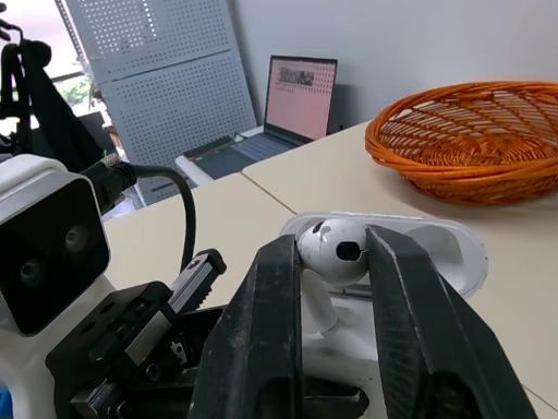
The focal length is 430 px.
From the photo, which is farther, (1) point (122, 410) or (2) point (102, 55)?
(2) point (102, 55)

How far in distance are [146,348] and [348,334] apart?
0.076 meters

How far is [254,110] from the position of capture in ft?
5.037

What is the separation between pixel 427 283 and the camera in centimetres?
7.0

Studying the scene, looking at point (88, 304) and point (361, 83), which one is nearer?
point (88, 304)

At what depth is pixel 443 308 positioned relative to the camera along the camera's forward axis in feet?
0.214

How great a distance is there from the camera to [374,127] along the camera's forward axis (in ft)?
1.921

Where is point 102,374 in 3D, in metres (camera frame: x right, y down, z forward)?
(-0.056, 0.052, 0.137)

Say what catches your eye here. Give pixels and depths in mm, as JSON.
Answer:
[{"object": "white earbud", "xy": [337, 248], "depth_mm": 92}]

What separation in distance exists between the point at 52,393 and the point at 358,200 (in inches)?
17.25

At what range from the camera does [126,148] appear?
4.770 ft

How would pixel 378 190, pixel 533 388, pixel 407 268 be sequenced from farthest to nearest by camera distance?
pixel 378 190
pixel 533 388
pixel 407 268

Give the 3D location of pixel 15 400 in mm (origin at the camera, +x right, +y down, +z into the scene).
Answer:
(-87, 63, 144)

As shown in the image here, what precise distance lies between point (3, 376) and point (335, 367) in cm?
11.1

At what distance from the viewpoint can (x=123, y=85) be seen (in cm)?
137.1

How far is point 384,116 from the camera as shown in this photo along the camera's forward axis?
602 mm

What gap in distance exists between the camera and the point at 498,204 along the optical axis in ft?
1.513

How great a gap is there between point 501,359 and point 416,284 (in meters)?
0.016
